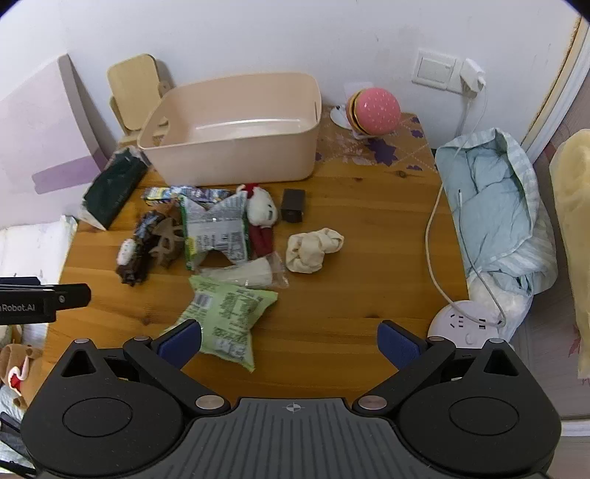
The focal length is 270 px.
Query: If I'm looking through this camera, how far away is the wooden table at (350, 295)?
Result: approximately 0.369m
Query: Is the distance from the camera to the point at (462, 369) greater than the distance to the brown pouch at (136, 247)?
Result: no
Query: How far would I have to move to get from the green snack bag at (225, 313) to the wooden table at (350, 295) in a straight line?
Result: approximately 0.170m
